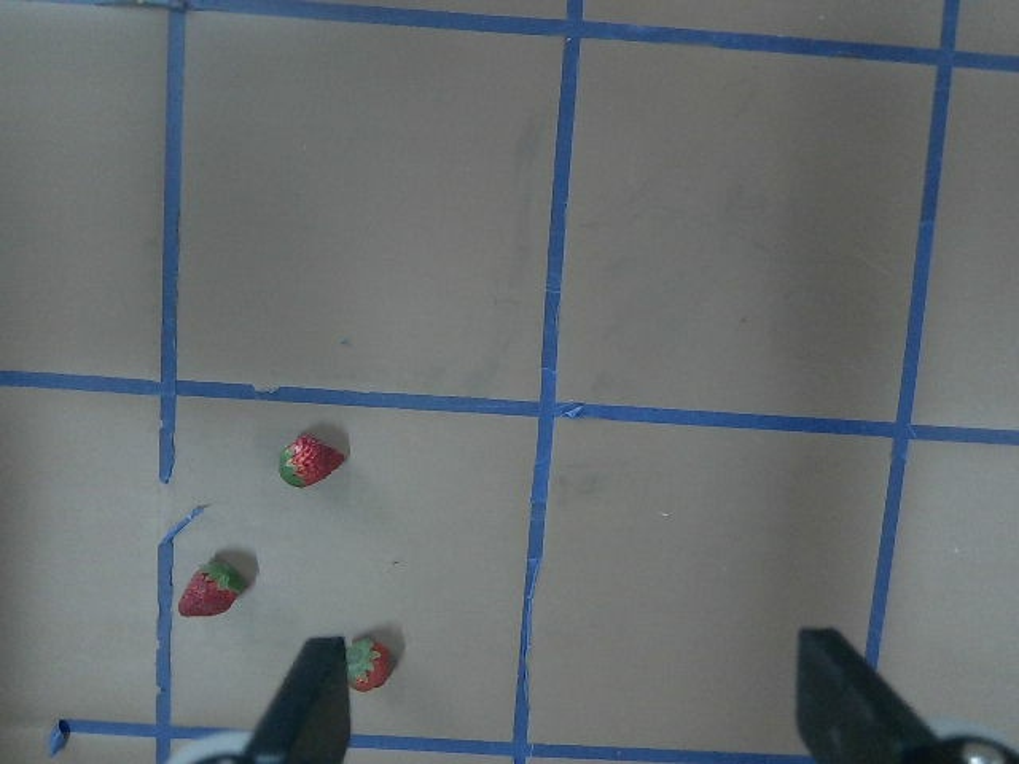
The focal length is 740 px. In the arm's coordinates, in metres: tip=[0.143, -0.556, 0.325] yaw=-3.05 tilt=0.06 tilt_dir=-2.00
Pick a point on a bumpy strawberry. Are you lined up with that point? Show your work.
Bumpy strawberry: at (309, 460)
Spot straight below the gripper: (522, 446)
Gap right in the image: about -0.132 m
Gap up in the image: about -0.002 m
Image right, in the arm's axes = (cos(yaw), sin(yaw)) = (cos(-3.05), sin(-3.05)) = (-0.996, -0.091)
Image up, in the arm's axes = (-sin(yaw), cos(yaw)) = (0.091, -0.996)
Move = gap right * image right + gap up * image up = -0.132 * (-0.996, -0.091) + (-0.002) * (0.091, -0.996) = (0.131, 0.014) m
New position = tip + move = (0.143, -0.556) + (0.131, 0.014) = (0.274, -0.542) m
Length of the move = sqrt(0.131^2 + 0.014^2) = 0.132 m
Lined up (within 0.02 m)? 0.132 >= 0.02, so no
